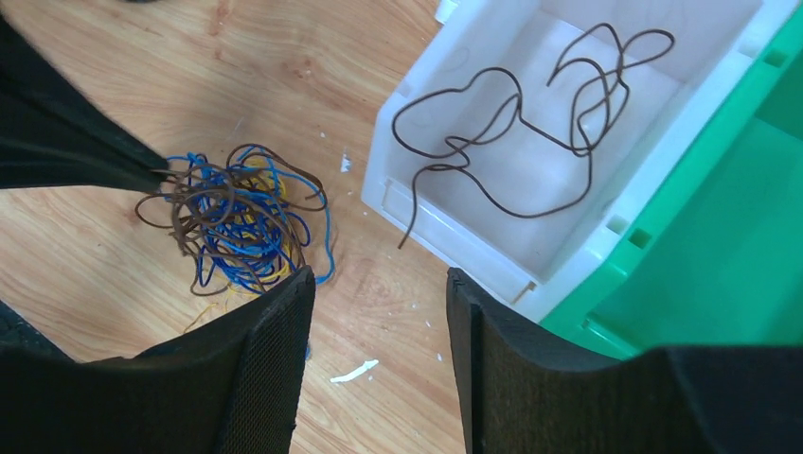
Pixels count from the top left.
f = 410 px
Prompt: Turning the camera which way, right or left, would succeed in moving the green bin at [695, 283] toward the centre of the frame?
Response: right

Prompt: Suppose a camera move to centre the green bin at [695, 283] is too small. Which side of centre will the green bin at [695, 283] still be on, right or left?
Response: right

